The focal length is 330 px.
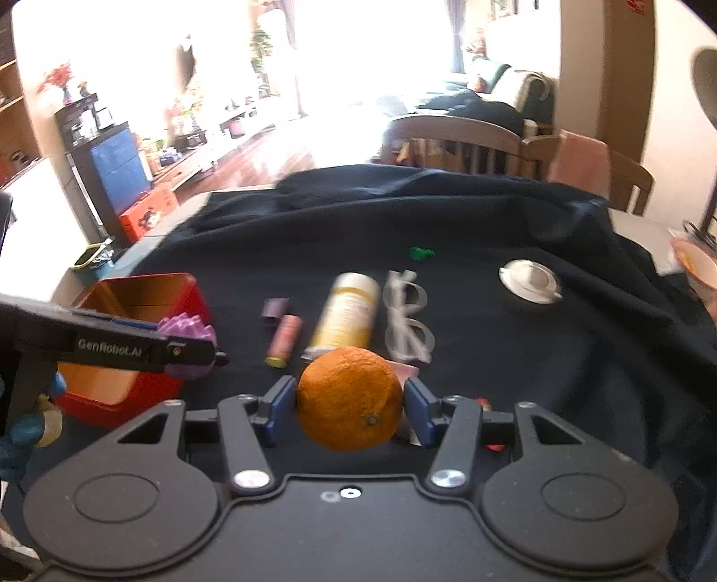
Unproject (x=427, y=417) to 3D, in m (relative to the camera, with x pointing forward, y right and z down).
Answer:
(0.097, 0.023, 0.034)

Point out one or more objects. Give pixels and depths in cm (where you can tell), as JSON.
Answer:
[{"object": "purple toy", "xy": [186, 334]}, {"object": "red box", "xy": [135, 287], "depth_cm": 38.0}]

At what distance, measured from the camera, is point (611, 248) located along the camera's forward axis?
30.8 cm

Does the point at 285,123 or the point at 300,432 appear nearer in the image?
the point at 300,432

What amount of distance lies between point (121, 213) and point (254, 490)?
2.486m

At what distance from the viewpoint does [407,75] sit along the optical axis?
144.16 inches

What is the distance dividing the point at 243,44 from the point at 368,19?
1650 mm

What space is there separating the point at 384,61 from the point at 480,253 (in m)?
4.516

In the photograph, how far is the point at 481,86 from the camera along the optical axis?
2.292 meters

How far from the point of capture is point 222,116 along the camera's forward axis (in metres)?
2.979

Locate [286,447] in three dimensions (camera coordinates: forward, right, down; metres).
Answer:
(0.262, -0.055, 0.118)

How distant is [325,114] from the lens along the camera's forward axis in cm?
398.9

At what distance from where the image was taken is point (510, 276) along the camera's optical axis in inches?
13.89

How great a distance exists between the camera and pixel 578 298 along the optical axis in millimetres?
324

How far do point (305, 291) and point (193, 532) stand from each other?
37.0 centimetres

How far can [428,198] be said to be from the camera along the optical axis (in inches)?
16.55

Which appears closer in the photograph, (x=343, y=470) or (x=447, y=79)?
(x=343, y=470)

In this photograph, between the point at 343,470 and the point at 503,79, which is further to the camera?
the point at 503,79
